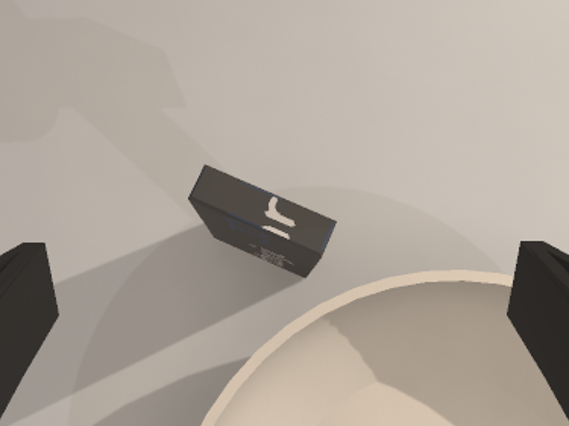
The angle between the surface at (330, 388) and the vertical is 60 deg.
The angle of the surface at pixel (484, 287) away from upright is 14 deg.
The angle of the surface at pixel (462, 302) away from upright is 35 deg.
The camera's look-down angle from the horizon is 79 deg.
